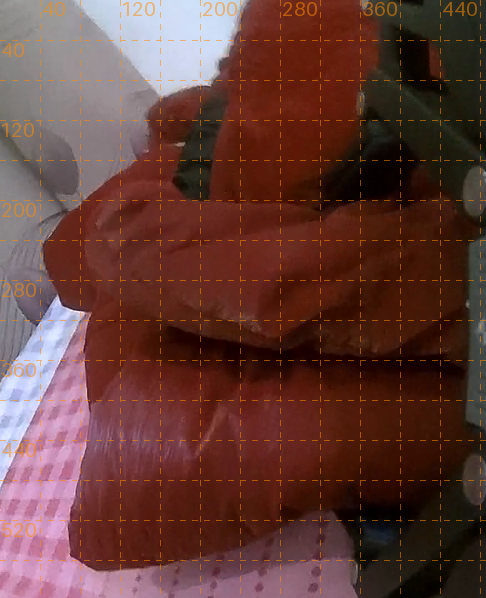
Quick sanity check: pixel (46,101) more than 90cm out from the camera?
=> no
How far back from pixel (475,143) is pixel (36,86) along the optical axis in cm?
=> 40.8
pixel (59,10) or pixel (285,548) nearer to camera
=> pixel (285,548)
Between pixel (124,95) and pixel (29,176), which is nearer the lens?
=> pixel (29,176)
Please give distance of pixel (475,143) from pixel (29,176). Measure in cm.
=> 49.2
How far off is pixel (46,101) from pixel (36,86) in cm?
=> 2.2
